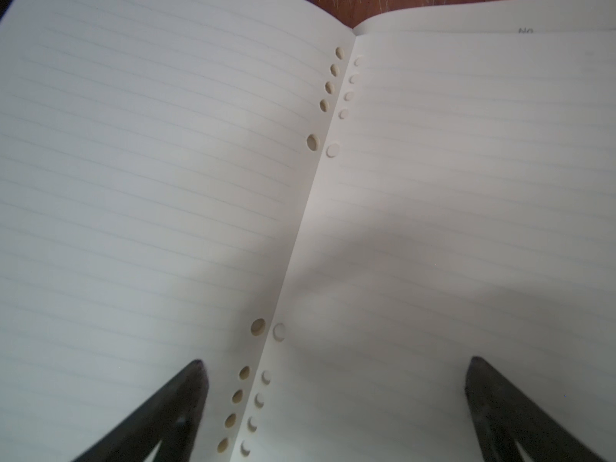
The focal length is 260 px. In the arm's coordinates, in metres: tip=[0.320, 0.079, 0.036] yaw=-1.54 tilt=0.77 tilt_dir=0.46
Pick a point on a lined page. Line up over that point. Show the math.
Lined page: at (508, 230)
Where the gripper would land: (356, 362)
Offset right in the picture: about 0.062 m
Offset up in the picture: about 0.050 m
Picture right, in the arm's axes = (cos(yaw), sin(yaw)) = (cos(-1.54), sin(-1.54)) = (0.031, -1.000)
Picture up, in the arm's axes = (-sin(yaw), cos(yaw)) = (1.000, 0.031)
Move = offset right * picture right + offset up * picture up = 0.062 * (0.031, -1.000) + 0.050 * (1.000, 0.031) = (0.052, -0.060) m
Target = tip + move = (0.320, 0.079) + (0.052, -0.060) = (0.372, 0.019) m
Distance to move = sqrt(0.052^2 + (-0.060)^2) = 0.079 m
Lined up already (within 0.02 m)? 0.079 >= 0.02, so no
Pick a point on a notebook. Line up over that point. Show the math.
Notebook: at (287, 199)
Where the gripper would land: (356, 362)
Offset right in the picture: about -0.030 m
Offset up in the picture: about 0.068 m
Picture right, in the arm's axes = (cos(yaw), sin(yaw)) = (cos(-1.54), sin(-1.54)) = (0.031, -1.000)
Picture up, in the arm's axes = (-sin(yaw), cos(yaw)) = (1.000, 0.031)
Move = offset right * picture right + offset up * picture up = -0.030 * (0.031, -1.000) + 0.068 * (1.000, 0.031) = (0.067, 0.032) m
Target = tip + move = (0.320, 0.079) + (0.067, 0.032) = (0.387, 0.111) m
Distance to move = sqrt(0.067^2 + 0.032^2) = 0.074 m
Lined up already (within 0.02 m)? 0.074 >= 0.02, so no
